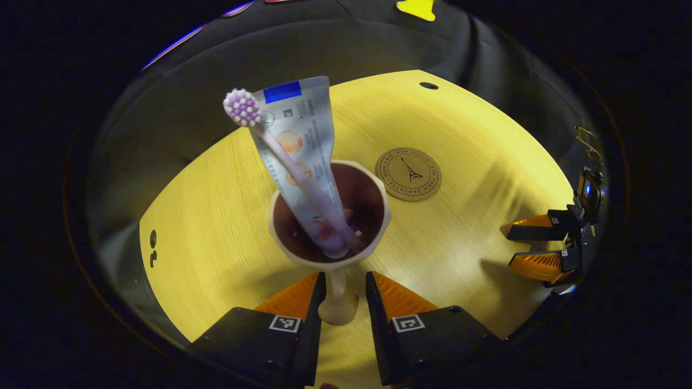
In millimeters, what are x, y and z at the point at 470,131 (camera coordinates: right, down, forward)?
(239, -149, 243)

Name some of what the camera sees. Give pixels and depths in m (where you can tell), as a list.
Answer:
- round cork coaster (409, 174): 0.213 m
- yellow desktop (216, 216): 0.213 m
- toothpaste tube (297, 129): 0.074 m
- pink toothbrush (286, 162): 0.080 m
- beige cup (330, 254)

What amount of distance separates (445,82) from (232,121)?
57.3cm

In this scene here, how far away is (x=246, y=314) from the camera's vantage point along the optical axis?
6.1cm

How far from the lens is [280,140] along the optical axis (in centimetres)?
7.4

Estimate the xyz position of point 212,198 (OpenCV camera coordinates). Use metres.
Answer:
(-0.223, -0.003, 0.228)

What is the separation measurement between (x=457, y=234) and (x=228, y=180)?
0.345 m

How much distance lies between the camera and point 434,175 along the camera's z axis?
210 mm

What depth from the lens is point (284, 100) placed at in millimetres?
64

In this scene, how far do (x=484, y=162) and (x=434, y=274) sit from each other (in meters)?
0.214

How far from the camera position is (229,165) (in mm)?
253

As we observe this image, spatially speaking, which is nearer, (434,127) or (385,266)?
(385,266)

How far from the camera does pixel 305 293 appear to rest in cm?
10.4

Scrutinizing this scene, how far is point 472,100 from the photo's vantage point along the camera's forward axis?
29.2cm

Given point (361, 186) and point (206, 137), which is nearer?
point (361, 186)

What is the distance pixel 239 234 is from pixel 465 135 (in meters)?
0.404

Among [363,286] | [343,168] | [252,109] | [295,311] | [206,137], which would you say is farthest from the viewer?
[206,137]

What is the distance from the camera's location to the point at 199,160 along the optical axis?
0.898ft
